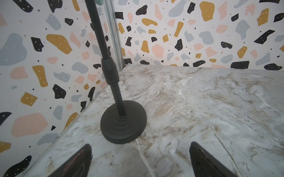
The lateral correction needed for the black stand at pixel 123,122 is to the left.
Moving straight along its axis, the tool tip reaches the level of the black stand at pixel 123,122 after 11 cm.
